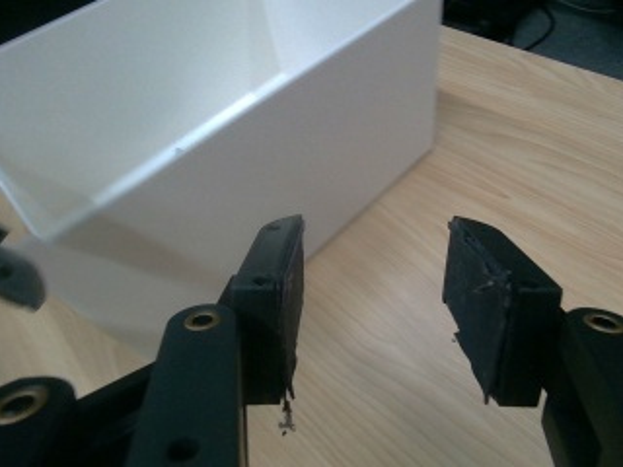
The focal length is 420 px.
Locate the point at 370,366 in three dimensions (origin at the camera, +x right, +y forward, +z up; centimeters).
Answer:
(3.8, 26.4, -8.4)

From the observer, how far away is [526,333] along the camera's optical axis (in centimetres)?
7.1

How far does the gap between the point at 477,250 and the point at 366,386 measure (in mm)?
195

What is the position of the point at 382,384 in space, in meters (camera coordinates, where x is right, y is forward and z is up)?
(0.044, 0.256, -0.092)

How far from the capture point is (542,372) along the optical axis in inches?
2.87

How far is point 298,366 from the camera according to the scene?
0.895 ft

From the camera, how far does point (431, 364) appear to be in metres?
0.258

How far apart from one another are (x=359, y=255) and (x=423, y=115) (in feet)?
0.397

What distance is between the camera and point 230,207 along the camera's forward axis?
235mm

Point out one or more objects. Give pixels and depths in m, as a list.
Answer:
- box wall [312,146]: 0.255 m

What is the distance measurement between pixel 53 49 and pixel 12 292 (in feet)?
0.930

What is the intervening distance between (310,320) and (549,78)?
13.22 inches

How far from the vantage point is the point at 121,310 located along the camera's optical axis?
22.2 cm

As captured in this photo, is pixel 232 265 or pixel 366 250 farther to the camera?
pixel 366 250

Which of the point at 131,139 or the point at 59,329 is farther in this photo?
the point at 131,139

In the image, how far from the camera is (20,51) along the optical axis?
310 mm

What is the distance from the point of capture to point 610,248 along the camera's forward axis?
282 millimetres

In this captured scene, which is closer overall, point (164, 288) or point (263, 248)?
point (263, 248)
